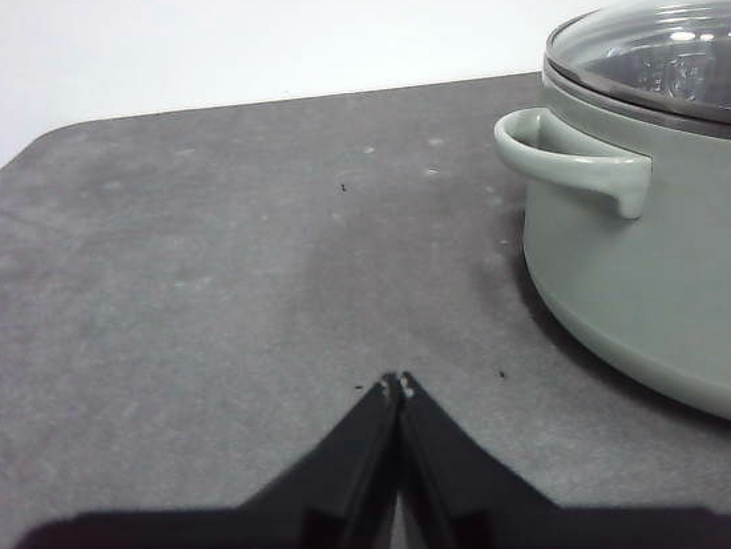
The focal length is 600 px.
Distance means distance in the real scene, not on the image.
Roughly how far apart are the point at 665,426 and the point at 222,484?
0.196m

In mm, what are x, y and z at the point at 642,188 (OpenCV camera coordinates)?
(102, -32, 218)

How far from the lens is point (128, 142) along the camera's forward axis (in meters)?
0.676

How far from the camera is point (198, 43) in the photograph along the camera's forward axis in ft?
2.368

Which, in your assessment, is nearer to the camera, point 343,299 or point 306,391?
point 306,391

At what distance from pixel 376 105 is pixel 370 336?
0.426 m

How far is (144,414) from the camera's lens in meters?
0.308

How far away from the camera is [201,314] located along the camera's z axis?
0.376 m

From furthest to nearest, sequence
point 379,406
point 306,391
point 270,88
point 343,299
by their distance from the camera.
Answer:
point 270,88 > point 343,299 > point 306,391 > point 379,406

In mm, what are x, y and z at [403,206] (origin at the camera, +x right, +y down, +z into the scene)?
(30, -53, 471)

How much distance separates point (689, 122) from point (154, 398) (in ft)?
0.892

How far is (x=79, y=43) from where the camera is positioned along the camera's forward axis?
0.714 metres

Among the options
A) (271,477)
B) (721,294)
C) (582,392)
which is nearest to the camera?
(721,294)

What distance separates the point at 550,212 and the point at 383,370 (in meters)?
0.117

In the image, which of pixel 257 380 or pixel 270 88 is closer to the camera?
pixel 257 380

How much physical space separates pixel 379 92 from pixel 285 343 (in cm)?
48.6

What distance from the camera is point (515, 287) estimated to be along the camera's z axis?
0.363 m

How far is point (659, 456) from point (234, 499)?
180 millimetres

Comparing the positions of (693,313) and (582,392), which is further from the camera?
(582,392)

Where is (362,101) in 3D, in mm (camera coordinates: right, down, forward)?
(-4, -206, 719)

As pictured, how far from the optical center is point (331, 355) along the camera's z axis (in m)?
0.329

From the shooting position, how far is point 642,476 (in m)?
0.243

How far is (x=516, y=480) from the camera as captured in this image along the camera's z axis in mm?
86
